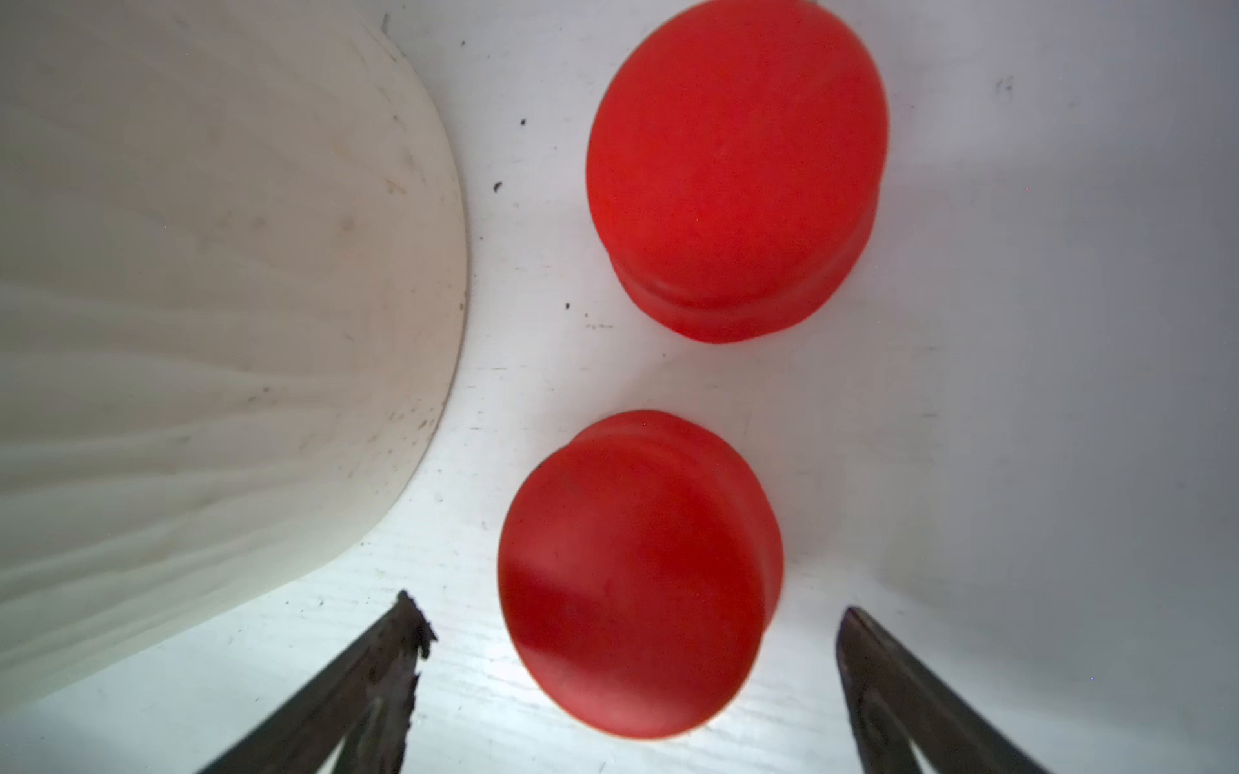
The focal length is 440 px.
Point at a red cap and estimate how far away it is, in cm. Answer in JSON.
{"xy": [737, 140], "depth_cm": 9.2}
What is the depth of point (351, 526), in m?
0.14
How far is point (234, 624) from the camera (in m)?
0.18
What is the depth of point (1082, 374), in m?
0.10
